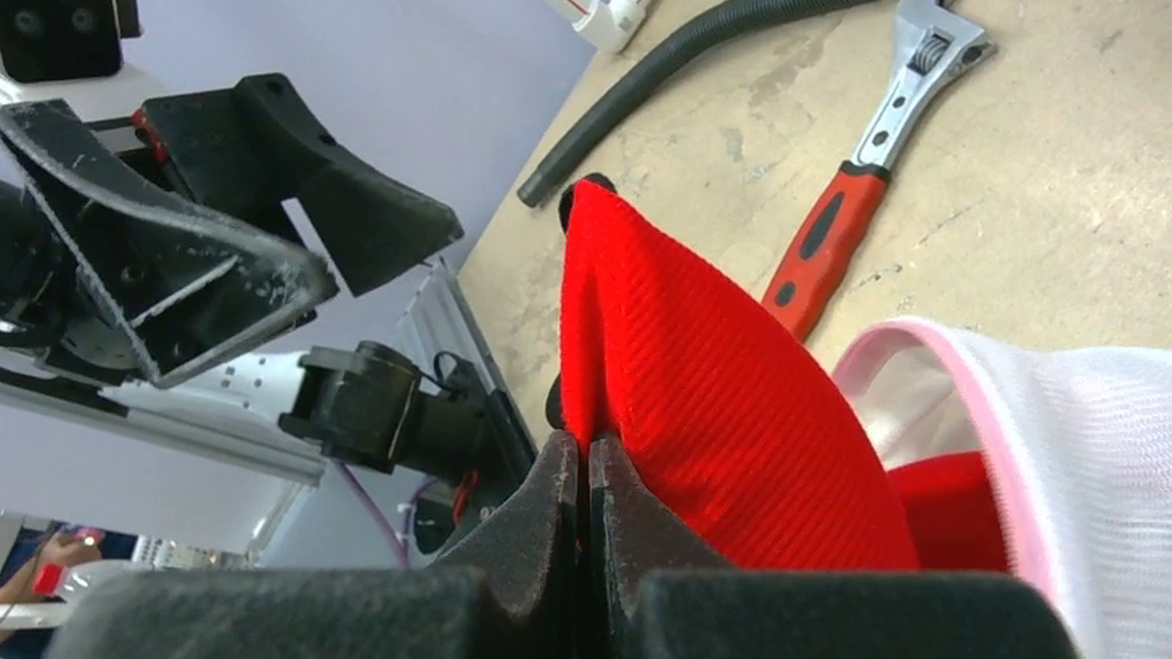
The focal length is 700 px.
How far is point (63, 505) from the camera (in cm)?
95.6
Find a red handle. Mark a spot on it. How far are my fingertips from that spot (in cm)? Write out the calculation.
Where the fingertips would meet: pixel (584, 444), depth ≈ 15.0 cm
Red handle: pixel (812, 266), depth ≈ 36.2 cm
Ahead = object depth - fingertip depth = 36.2 - 15.0 = 21.2 cm
Right of the fingertips ≈ 11.6 cm
Down from the fingertips ≈ -7.1 cm
Straight-line distance = √(ahead² + right² + down²) = √(21.2² + 11.6² + (-7.1)²) = 25.2 cm
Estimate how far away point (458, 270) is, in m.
0.765
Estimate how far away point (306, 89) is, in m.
0.653
